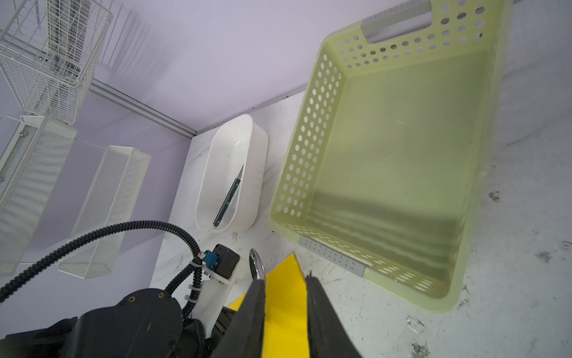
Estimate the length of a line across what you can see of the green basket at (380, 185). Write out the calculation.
Real size ≈ 21.6 cm
Edge pixels: (298, 116), (489, 159)
Size in the image = √((489 - 298)² + (159 - 116)²) = 196 px
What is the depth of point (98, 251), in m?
0.507
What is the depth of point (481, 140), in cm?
15.9
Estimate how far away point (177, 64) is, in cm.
49.8
